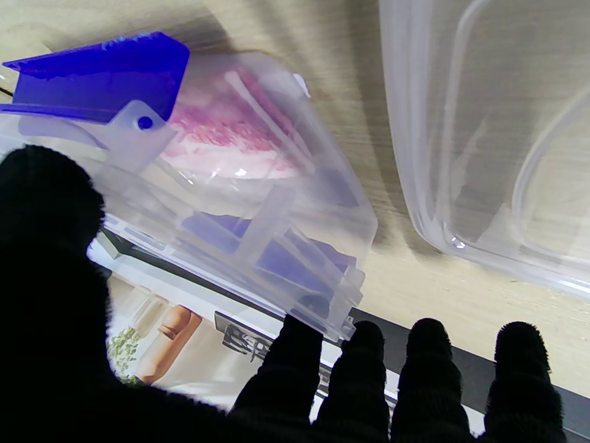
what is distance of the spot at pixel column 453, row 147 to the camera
104 millimeters

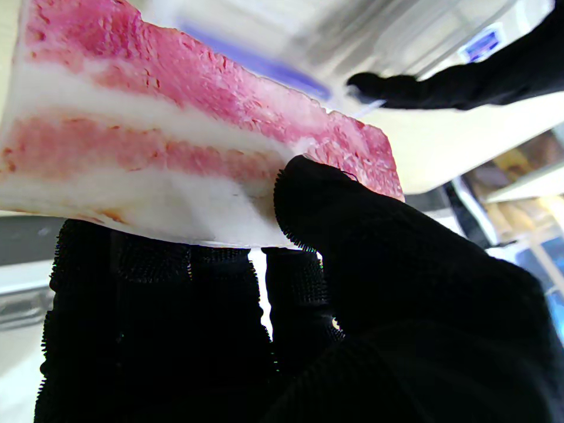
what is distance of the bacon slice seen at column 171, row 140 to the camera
93 millimeters

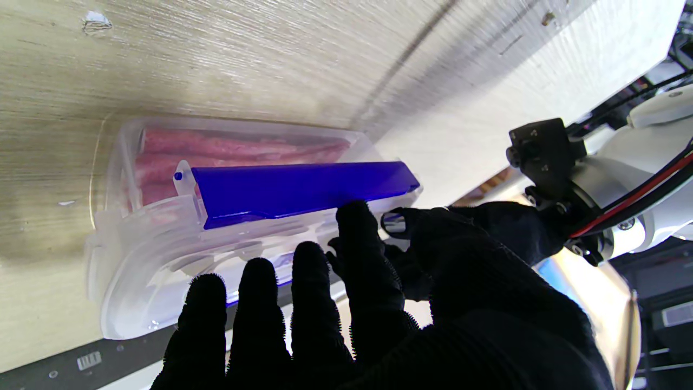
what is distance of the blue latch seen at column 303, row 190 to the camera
143 millimeters

